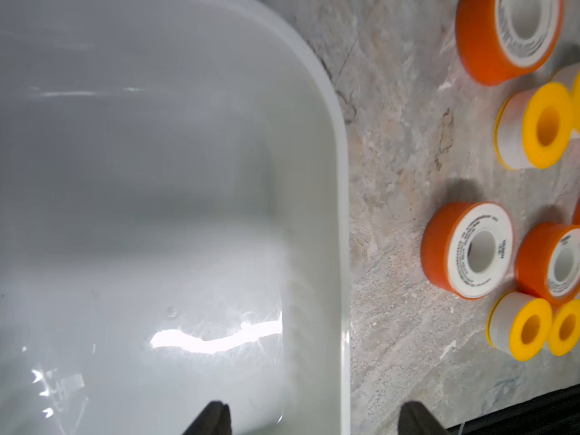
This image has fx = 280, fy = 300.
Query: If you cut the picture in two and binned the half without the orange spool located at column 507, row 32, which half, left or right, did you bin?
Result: Left
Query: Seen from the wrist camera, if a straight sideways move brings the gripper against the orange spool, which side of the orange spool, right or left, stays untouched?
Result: Right
